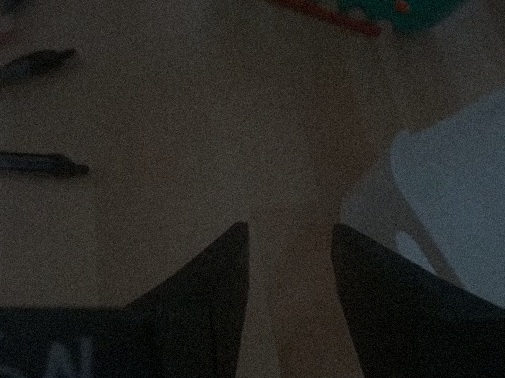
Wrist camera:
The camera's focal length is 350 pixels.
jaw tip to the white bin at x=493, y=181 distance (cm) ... 22.5
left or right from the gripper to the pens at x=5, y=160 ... left
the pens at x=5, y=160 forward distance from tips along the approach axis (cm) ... 9.5
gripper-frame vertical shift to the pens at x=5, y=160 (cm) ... up 0.3
